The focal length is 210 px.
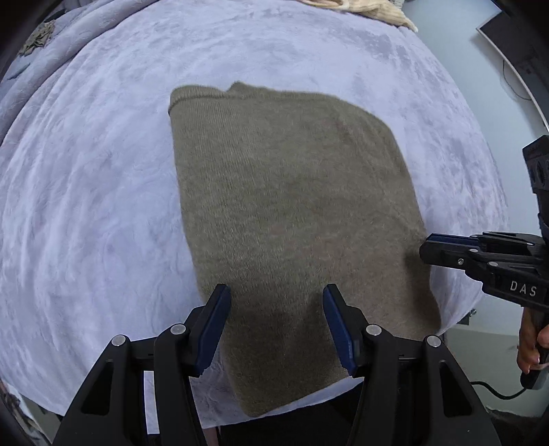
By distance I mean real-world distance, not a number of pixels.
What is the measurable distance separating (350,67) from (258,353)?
0.389 metres

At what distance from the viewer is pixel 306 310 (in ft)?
0.440

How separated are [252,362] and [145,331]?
85 millimetres

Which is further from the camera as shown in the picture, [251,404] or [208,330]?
[251,404]

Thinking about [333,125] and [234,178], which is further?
[333,125]

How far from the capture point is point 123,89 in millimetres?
170

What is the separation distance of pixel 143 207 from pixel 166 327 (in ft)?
0.322

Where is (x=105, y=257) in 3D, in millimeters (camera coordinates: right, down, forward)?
(-140, 21, 130)

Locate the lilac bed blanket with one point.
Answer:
[89, 205]

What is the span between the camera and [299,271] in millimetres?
139

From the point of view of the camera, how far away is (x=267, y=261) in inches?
5.35

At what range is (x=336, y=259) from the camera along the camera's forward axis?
146 mm

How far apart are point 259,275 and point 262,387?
0.082m

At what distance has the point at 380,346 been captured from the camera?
63mm

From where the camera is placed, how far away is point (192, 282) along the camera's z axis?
143 mm

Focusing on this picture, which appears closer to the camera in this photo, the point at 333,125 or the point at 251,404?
the point at 251,404

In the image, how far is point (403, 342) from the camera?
0.067 metres

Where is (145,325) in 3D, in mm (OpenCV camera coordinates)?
(-99, 71, 127)
